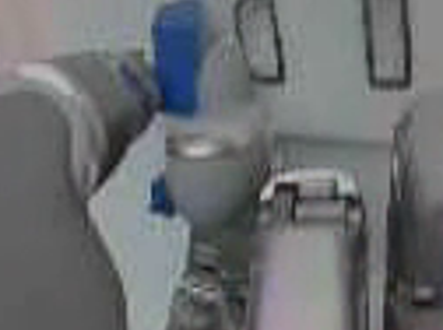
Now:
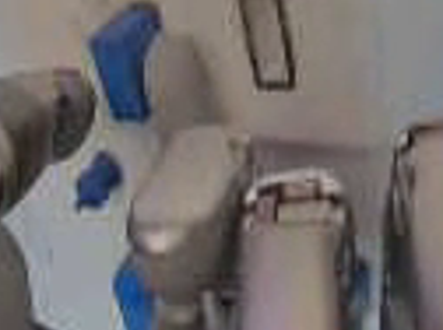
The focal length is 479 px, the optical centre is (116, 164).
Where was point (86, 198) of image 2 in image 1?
[161, 203]
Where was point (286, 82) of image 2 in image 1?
[401, 80]
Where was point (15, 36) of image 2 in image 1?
[106, 28]
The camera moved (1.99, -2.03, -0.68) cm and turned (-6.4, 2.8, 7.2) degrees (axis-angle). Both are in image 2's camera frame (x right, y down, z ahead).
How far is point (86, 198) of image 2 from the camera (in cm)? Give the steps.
Match in image 1: (161, 203)
Lens distortion: too large to triangulate
Depth: about 18.6 cm
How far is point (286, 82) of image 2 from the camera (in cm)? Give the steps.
Match in image 1: (401, 80)
Lens distortion: too large to triangulate
Depth: about 11.3 cm
